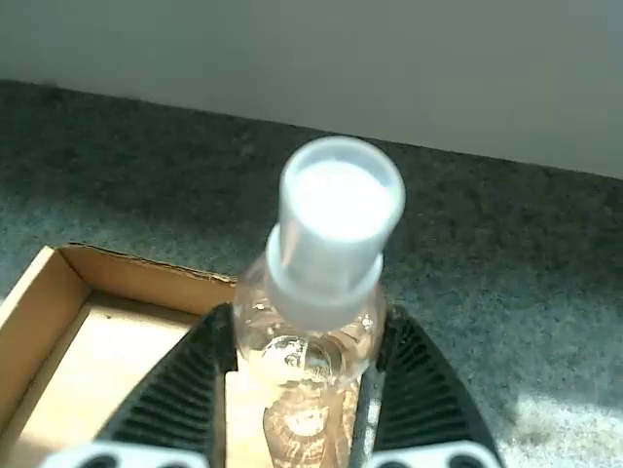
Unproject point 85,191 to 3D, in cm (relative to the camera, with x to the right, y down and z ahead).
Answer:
(-14.8, -2.7, 27.4)

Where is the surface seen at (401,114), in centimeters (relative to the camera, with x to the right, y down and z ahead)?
(5.3, -8.0, 29.5)

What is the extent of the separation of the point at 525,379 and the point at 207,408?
188 millimetres

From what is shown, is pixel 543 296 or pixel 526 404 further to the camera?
pixel 543 296

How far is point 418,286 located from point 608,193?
0.16m

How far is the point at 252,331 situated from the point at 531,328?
0.602ft

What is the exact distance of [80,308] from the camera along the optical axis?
8.95 inches

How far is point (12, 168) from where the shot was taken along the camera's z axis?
280 mm

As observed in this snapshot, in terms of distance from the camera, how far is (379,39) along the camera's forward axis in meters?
0.25

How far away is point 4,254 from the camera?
246mm

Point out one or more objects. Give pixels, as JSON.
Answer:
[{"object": "clear bottle", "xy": [309, 344]}]

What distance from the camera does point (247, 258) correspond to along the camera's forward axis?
25.4 centimetres

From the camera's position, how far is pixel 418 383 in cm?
9.7

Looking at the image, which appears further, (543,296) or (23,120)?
(23,120)

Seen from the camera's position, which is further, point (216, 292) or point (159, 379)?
point (216, 292)

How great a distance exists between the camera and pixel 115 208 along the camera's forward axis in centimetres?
26.8

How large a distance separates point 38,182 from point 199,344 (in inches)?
9.16

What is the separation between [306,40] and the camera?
10.35 inches
